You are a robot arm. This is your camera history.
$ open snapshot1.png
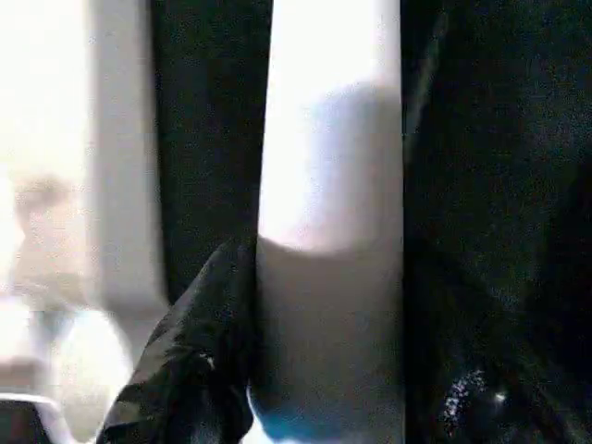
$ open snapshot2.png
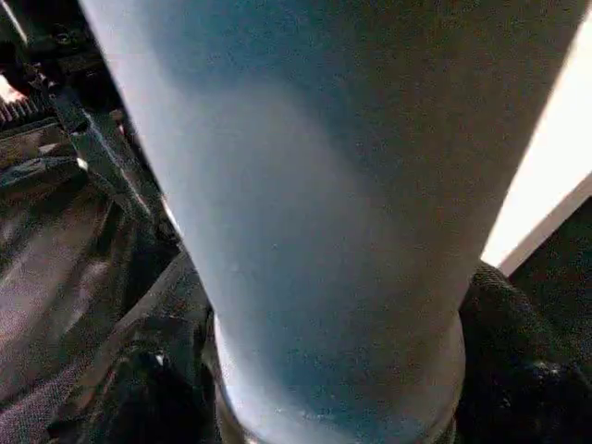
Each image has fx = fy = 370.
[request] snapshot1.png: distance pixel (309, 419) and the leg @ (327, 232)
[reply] 45 mm
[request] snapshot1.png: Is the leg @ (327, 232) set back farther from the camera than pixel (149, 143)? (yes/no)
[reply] no
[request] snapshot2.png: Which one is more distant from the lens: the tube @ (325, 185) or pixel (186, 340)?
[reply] pixel (186, 340)
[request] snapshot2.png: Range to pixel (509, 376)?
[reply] 65 mm
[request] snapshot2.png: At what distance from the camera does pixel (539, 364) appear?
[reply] 62 mm
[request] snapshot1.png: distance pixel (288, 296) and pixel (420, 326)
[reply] 32 mm
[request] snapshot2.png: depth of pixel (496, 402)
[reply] 66 mm
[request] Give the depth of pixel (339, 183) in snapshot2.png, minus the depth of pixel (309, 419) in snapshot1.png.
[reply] -44 mm
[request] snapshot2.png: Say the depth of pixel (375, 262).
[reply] 50 mm
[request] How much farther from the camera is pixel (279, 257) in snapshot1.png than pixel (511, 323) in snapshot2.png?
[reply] 25 mm
